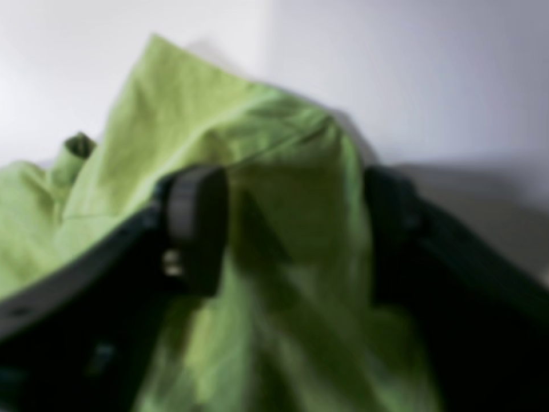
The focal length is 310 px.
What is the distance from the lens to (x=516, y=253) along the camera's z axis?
3.98 inches

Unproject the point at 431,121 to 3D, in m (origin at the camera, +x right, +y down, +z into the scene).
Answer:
(0.057, -0.031, 0.111)

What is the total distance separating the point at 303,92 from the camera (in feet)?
0.415

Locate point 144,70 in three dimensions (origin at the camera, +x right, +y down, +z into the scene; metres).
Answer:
(-0.054, -0.057, 0.134)

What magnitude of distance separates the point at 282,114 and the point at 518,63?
0.274ft

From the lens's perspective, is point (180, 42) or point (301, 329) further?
point (180, 42)

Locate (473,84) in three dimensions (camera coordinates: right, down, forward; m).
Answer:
(0.070, -0.043, 0.106)

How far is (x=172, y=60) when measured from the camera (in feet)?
0.440

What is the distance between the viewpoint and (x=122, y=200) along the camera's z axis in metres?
0.138

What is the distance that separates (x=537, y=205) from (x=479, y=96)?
0.042 m

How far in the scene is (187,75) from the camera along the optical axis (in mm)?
133

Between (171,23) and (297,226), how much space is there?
11.6cm

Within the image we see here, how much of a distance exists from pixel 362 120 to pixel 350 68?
0.070 feet

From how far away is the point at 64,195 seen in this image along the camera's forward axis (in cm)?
15.0

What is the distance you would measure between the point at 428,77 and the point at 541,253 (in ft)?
0.236

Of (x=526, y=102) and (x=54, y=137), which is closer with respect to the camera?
(x=526, y=102)

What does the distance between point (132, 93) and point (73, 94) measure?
57mm

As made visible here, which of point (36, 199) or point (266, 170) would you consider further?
point (36, 199)

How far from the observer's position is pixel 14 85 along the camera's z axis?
18.3 cm

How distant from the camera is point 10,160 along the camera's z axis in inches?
6.88

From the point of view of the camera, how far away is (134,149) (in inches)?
5.36
